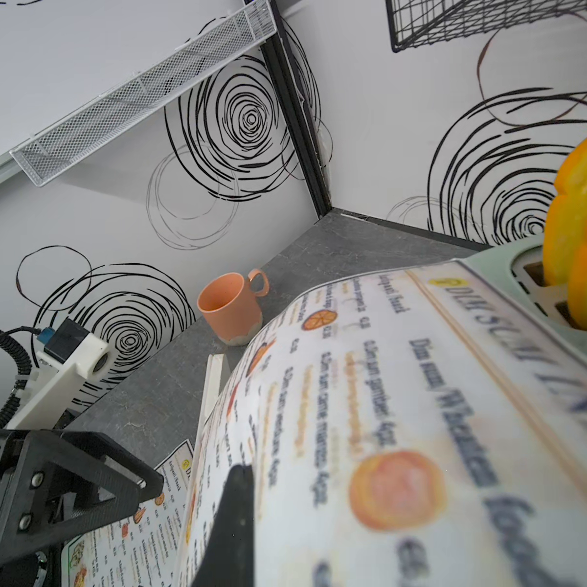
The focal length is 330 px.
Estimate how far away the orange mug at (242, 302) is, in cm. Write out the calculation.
Physical span ≈ 12.4 cm
Endpoints: (210, 325), (268, 285)
Apparent span = √((268 - 210)² + (325 - 285)²) = 70 px
Distance = focal length · physical span / apparent span = 330 · 12.4 / 70 = 58.5 cm
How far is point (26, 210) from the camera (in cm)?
54.8
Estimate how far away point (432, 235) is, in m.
0.578
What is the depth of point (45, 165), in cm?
48.0
